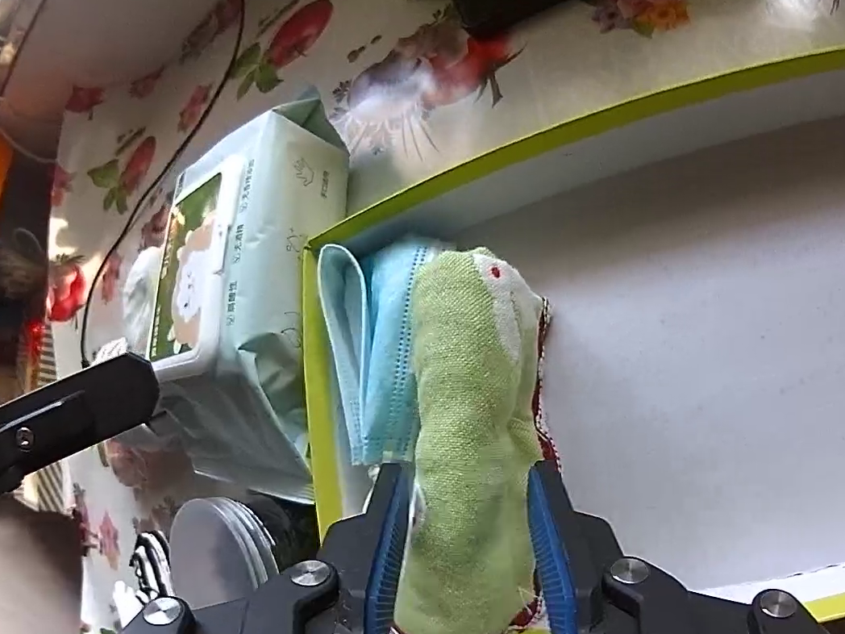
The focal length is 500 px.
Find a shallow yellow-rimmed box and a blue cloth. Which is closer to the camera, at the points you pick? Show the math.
Shallow yellow-rimmed box: at (829, 363), depth ~ 12.1 cm
Blue cloth: at (364, 294), depth ~ 17.7 cm
Depths: 12.1 < 17.7
Closer to the camera: shallow yellow-rimmed box
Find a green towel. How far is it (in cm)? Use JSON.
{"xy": [466, 570], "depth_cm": 12.0}
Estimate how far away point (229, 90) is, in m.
0.335
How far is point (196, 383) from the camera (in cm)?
17.8
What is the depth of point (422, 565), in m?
0.120
